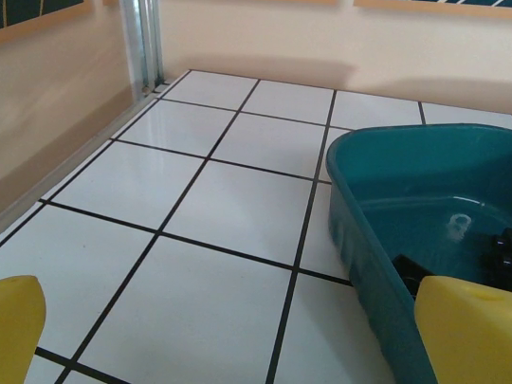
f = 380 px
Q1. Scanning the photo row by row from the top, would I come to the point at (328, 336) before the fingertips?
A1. no

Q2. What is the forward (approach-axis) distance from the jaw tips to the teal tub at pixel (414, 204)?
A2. 17.5 centimeters

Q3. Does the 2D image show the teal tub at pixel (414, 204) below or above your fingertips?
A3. above

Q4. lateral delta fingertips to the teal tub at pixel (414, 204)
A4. right 14.6 centimeters

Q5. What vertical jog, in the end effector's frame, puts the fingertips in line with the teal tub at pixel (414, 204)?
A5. down 8.8 centimeters

